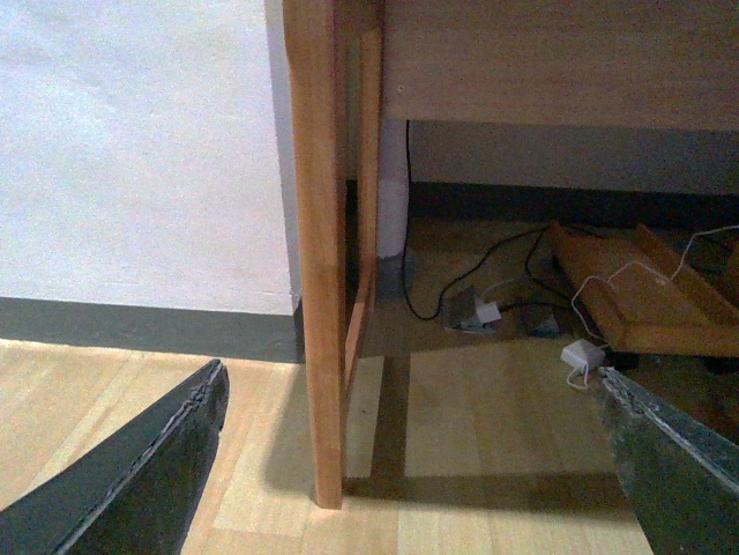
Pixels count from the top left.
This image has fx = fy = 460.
**Which has the larger distance to the camera, the point at (730, 296) or the point at (64, 200)?**
point at (730, 296)

**Is it more than 40 cm from the camera to the point at (57, 446)? Write 1 for yes and 0 for no.**
1

**Depth-wise, which is further back, the point at (301, 86) or the point at (662, 433)?**
point at (301, 86)

